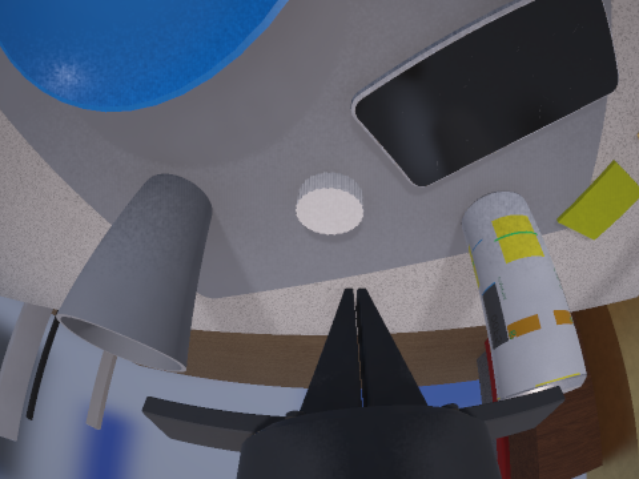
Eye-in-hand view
[request] does the camera sit more than 10cm from the cap located at (x=330, y=204)
[reply] yes
[request] Check: the point at (x=153, y=245) nearer than 10cm to camera?
[reply] no
[request] Depth estimate for the can located at (x=521, y=298), please. (Unit: cm) A rough figure will do.
[reply] approx. 13cm
[request] the depth at the point at (x=606, y=357) in cm? A rough figure will do.
[reply] approx. 112cm
